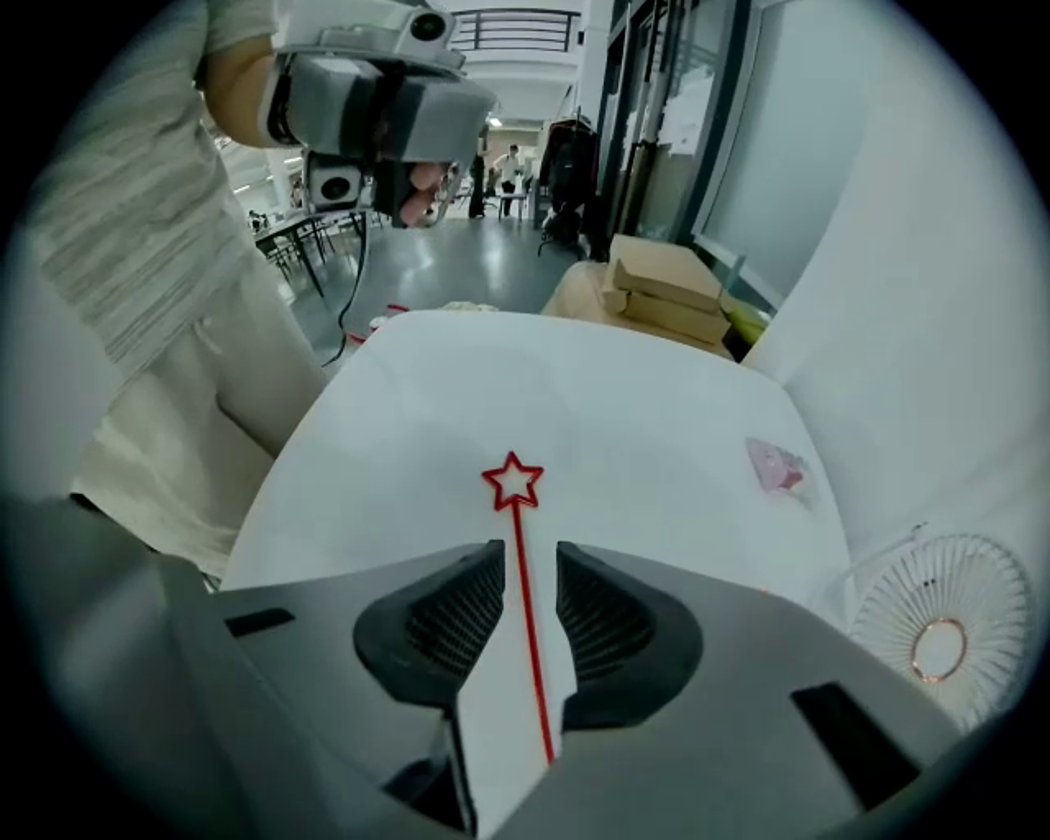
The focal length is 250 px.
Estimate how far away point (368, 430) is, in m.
0.192
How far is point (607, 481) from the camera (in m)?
0.188
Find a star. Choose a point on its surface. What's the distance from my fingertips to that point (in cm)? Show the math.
Where the fingertips would meet: pixel (514, 536), depth ≈ 10.7 cm
Star: pixel (512, 471), depth ≈ 18.7 cm
Ahead = object depth - fingertip depth = 18.7 - 10.7 = 8.0 cm
Right of the fingertips ≈ -0.6 cm
Down from the fingertips ≈ -1.3 cm
Straight-line distance = √(ahead² + right² + down²) = √(8.0² + (-0.6)² + (-1.3)²) = 8.1 cm
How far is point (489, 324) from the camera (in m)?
0.283
